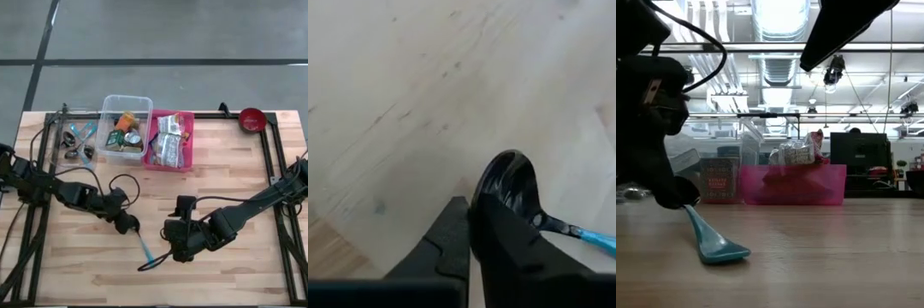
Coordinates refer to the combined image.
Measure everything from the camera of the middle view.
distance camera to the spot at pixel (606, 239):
19 cm.
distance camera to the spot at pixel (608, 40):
20 cm.
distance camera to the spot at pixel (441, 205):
13 cm.
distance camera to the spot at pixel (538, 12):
17 cm.
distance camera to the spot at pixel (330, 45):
10 cm.
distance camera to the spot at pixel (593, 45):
19 cm.
